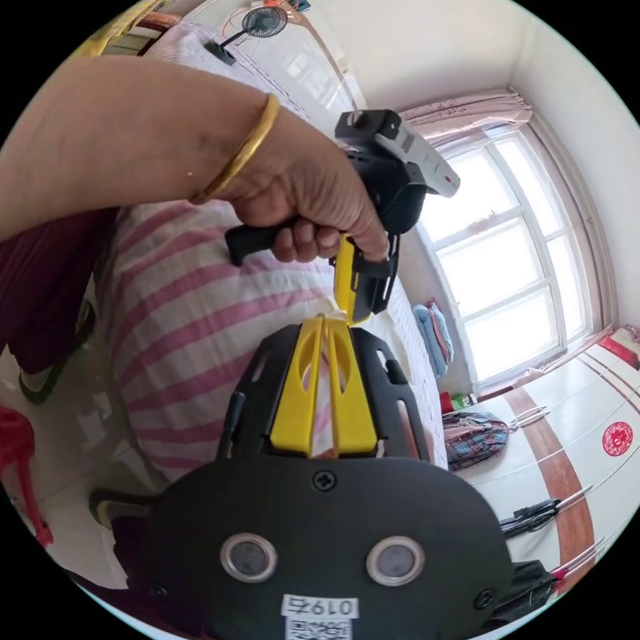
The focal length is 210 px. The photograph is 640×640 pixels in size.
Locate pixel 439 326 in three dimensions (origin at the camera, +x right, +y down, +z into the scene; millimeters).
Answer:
(1133, 61, 1759)

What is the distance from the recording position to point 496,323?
2.056 m

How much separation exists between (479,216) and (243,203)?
2902mm

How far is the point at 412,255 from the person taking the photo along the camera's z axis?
2152 mm

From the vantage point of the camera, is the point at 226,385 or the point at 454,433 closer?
the point at 226,385

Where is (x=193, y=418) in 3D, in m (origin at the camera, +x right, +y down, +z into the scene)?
(-0.119, 0.091, 0.160)

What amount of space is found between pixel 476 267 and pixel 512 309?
0.759 metres

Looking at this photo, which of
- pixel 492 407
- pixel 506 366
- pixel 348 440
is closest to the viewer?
pixel 348 440

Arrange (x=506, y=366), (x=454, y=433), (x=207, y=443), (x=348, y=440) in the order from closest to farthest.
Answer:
(x=348, y=440) < (x=207, y=443) < (x=454, y=433) < (x=506, y=366)

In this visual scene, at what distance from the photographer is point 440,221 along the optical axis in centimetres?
207.2

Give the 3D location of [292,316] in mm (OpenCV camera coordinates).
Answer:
(-30, -4, 226)

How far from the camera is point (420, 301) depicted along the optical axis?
86.36 inches

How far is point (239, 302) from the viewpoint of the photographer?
0.589 ft

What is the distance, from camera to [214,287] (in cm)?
17.2

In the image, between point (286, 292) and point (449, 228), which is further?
point (449, 228)

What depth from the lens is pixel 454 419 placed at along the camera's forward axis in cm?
158.9

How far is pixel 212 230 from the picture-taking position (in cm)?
18.3

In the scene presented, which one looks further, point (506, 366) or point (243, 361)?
point (506, 366)

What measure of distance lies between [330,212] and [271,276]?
109 millimetres

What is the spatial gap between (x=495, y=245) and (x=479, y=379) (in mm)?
1754

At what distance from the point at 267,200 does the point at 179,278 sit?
0.111 m

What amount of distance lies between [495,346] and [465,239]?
1432 millimetres

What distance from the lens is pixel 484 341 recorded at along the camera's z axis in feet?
7.029
